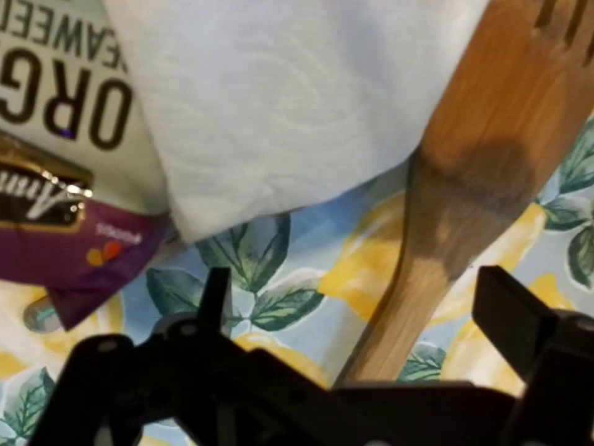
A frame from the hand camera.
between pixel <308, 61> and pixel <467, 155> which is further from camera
pixel <467, 155>

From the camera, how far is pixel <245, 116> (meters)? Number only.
0.089

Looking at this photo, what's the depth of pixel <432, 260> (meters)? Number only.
0.178

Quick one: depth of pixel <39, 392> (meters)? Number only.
0.172

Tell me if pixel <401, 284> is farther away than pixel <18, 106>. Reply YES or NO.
YES

